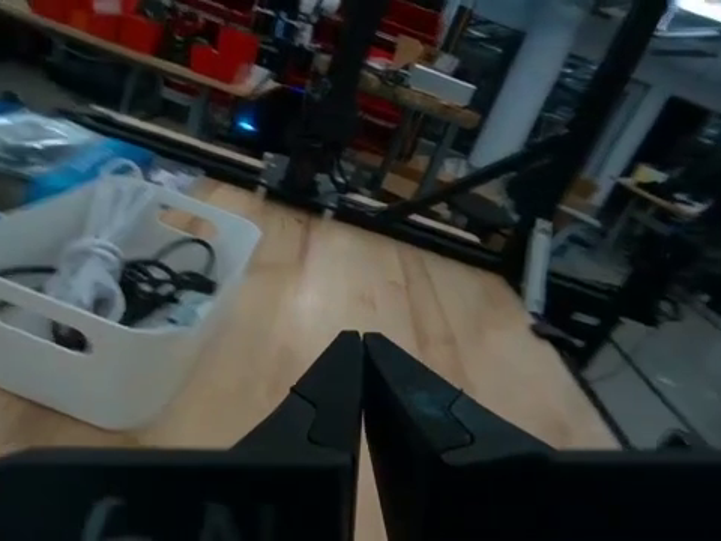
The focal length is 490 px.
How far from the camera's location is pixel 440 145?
7.297 ft

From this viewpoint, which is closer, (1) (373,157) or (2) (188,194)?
(2) (188,194)

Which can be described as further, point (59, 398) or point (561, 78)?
point (561, 78)

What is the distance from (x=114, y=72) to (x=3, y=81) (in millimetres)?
810

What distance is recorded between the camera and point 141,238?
1.368 feet

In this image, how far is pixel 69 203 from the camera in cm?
34.5

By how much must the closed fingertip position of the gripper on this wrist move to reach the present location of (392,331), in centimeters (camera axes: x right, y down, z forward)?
(3.2, 4.4, 40.8)

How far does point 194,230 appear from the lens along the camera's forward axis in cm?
41.8

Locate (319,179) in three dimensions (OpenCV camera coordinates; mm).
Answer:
(-67, -144, 775)

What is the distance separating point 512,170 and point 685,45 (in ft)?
14.747

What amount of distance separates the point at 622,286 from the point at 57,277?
85.3cm

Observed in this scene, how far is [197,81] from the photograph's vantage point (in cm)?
204.1

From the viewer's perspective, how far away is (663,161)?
13.683 ft

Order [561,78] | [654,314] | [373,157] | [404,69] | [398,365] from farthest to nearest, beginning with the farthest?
1. [561,78]
2. [373,157]
3. [404,69]
4. [654,314]
5. [398,365]

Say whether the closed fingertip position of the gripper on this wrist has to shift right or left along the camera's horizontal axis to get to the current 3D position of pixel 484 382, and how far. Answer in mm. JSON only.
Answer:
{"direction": "right", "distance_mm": 120}

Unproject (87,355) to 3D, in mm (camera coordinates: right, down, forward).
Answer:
(-146, 45, 248)

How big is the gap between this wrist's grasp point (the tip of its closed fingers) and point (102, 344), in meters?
0.192

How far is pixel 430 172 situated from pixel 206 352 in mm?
2050

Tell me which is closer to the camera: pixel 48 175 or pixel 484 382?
pixel 48 175

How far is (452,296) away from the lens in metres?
0.662

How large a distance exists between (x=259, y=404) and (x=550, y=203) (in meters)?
0.566

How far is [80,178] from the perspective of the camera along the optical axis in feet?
1.354

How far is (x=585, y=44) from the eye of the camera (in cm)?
407.4

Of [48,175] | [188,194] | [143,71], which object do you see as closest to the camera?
[48,175]

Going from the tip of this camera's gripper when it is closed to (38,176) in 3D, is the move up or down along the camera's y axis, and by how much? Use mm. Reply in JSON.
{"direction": "up", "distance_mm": 99}

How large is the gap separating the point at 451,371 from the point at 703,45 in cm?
487.3

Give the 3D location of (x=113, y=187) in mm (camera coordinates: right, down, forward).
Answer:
(-199, -67, 377)
